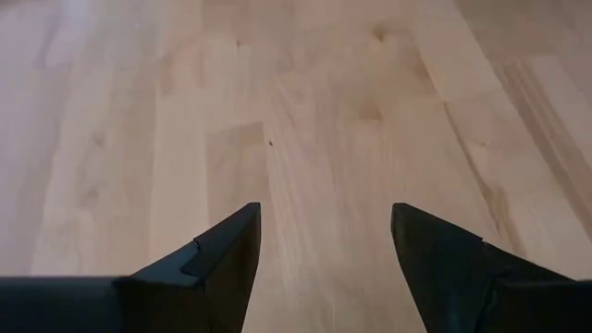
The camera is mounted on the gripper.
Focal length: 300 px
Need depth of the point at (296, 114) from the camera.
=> Somewhere near 24.2 cm.
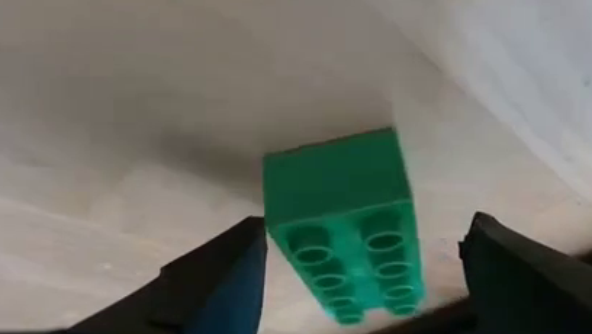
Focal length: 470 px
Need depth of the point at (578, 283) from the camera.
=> Somewhere near 7.1 cm.
